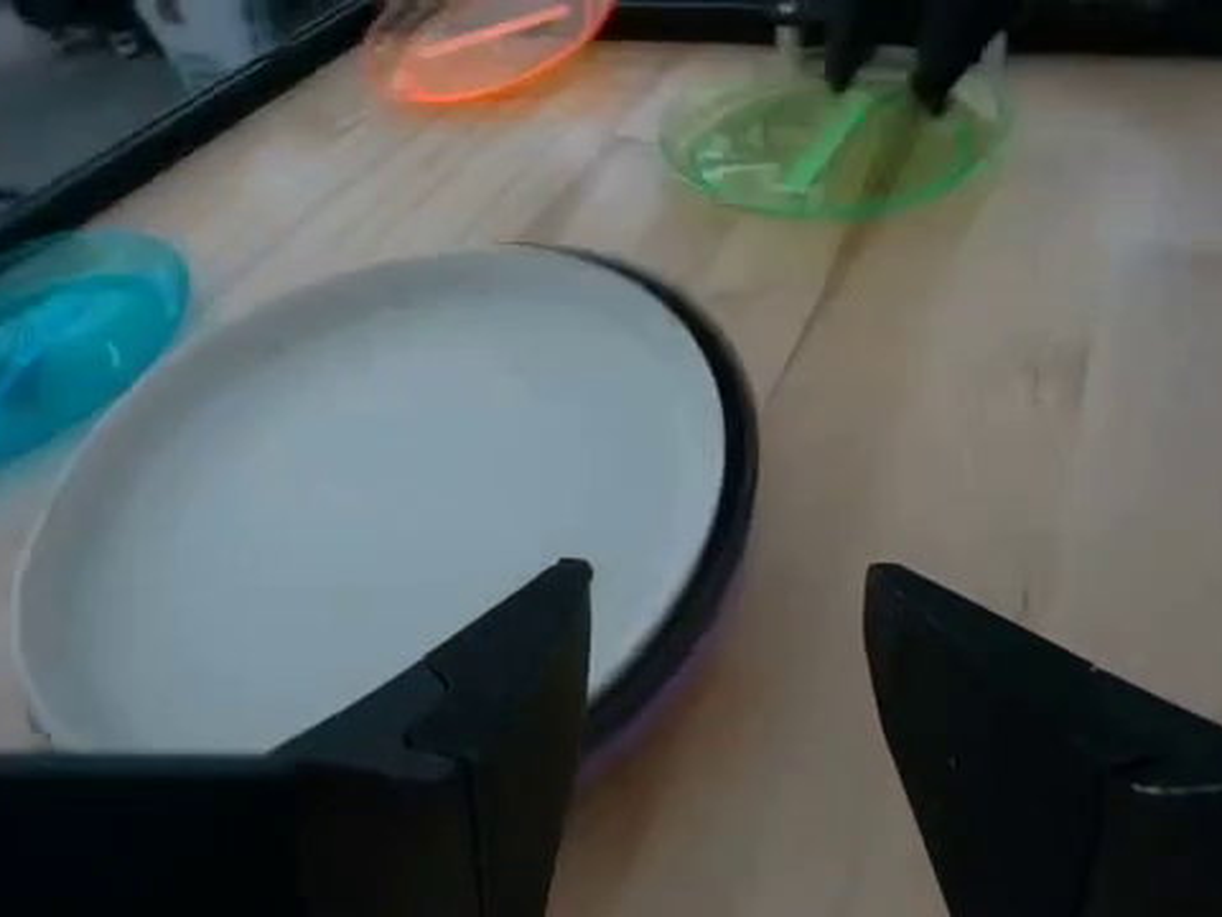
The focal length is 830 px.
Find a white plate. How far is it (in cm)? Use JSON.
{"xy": [444, 429], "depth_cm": 25.6}
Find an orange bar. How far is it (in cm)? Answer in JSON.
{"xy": [439, 49], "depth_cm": 51.3}
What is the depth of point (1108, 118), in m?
0.373
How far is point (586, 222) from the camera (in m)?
0.367
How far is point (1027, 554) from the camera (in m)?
0.223
